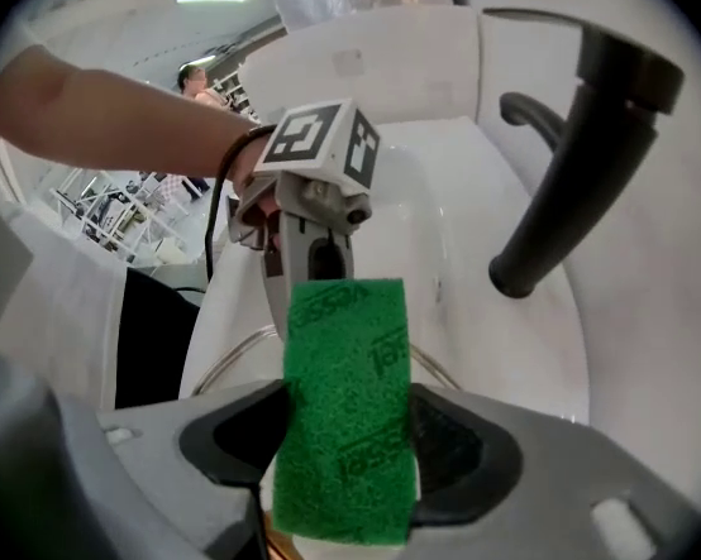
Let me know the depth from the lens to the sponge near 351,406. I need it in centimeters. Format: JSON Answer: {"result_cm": 9.2}
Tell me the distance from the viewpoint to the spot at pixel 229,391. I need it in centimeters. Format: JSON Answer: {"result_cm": 7.6}
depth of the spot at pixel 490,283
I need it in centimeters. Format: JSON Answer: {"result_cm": 14.9}
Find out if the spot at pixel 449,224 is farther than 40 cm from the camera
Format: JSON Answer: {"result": false}
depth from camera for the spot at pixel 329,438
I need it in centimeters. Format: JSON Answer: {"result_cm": 8.6}
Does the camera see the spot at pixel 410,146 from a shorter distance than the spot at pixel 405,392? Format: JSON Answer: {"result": false}
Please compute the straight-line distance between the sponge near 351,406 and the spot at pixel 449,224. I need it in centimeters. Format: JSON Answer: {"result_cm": 20.0}
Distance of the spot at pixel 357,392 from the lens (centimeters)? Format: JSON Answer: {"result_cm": 9.4}
